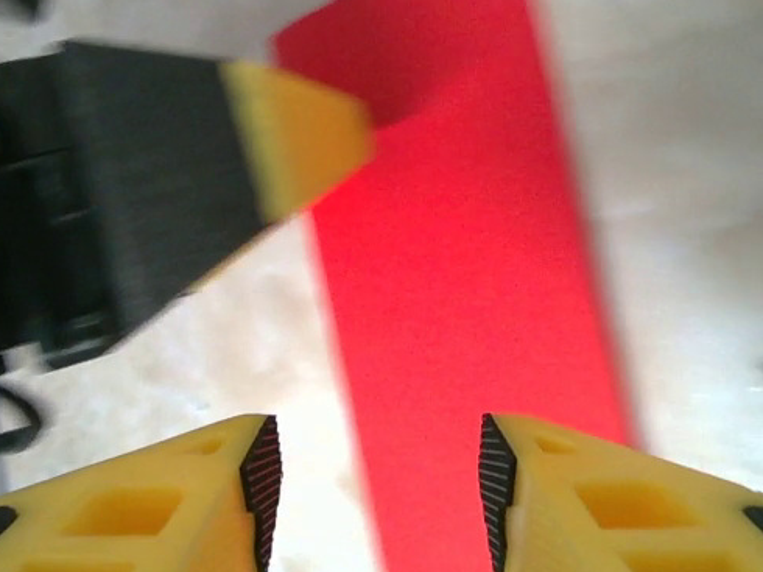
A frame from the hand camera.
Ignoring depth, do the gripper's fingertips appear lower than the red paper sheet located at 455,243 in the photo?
yes

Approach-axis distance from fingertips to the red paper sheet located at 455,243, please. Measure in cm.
7.1 cm

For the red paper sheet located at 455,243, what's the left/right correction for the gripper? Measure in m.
right 0.020 m

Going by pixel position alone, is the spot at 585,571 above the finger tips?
no

